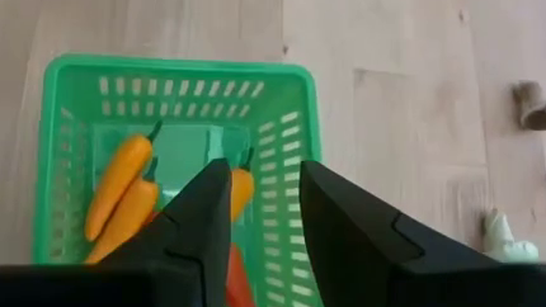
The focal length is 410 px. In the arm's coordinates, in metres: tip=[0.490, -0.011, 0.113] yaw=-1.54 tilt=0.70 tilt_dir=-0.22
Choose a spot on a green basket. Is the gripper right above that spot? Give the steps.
Green basket: at (179, 151)
Spot straight below the gripper: (202, 209)
Error right in the picture ≈ -0.013 m
Error up in the picture ≈ 0.029 m
Picture right, in the arm's axes = (cos(yaw), sin(yaw)) = (cos(-1.54), sin(-1.54)) = (0.031, -1.000)
Picture up, in the arm's axes = (-sin(yaw), cos(yaw)) = (1.000, 0.031)
Move = error right × picture right + error up × picture up = -0.013 × (0.031, -1.000) + 0.029 × (1.000, 0.031) = (0.029, 0.014) m
New position = tip + move = (0.490, -0.011) + (0.029, 0.014) = (0.519, 0.003) m
Distance to move = √(0.029² + 0.014²) = 0.032 m
Lined up (within 0.02 m)? 0.032 ≥ 0.02, so no
